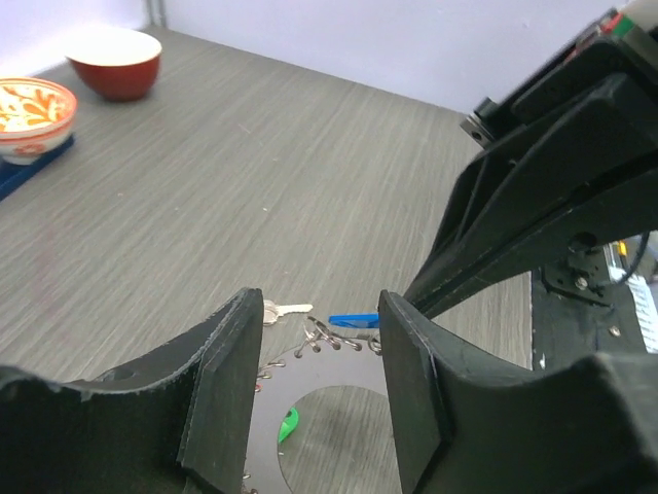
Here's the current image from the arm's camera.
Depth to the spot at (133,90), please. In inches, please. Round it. The spot at (133,90) sits about 21 in away.
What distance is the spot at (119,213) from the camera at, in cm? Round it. Approximately 40 cm.
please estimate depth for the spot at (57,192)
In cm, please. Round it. The spot at (57,192) sits about 41 cm away.
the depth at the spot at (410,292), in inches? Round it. Close to 7 in.
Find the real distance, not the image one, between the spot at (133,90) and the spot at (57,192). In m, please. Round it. About 0.19 m.
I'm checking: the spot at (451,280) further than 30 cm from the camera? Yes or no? no
